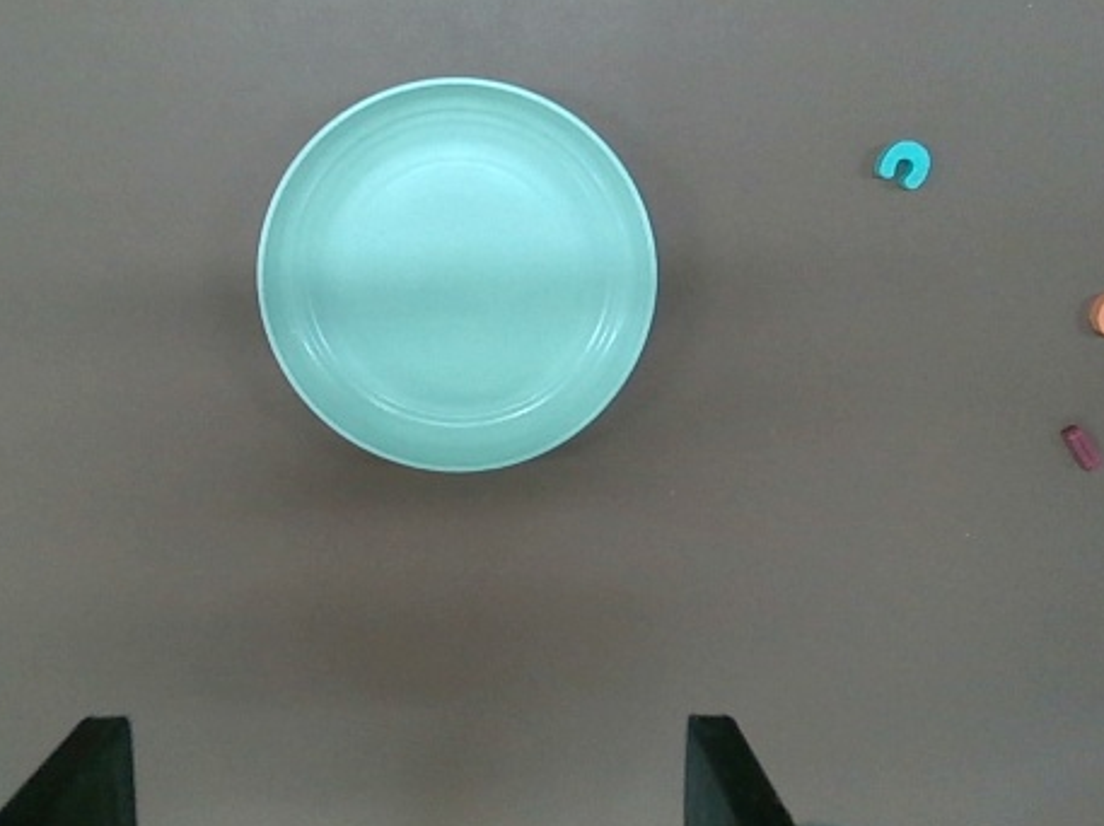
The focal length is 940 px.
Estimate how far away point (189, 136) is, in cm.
46.6
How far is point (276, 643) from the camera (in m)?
0.55
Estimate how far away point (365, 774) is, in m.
0.58
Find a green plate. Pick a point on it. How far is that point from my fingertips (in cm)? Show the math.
Where the fingertips would meet: pixel (412, 736), depth ≈ 16.4 cm
Green plate: pixel (460, 257), depth ≈ 48.1 cm
Ahead = object depth - fingertip depth = 48.1 - 16.4 = 31.7 cm
Right of the fingertips ≈ 0.5 cm
Down from the fingertips ≈ -12.7 cm
Distance = sqrt(ahead^2 + right^2 + down^2) = sqrt(31.7^2 + 0.5^2 + (-12.7)^2) = 34.2 cm
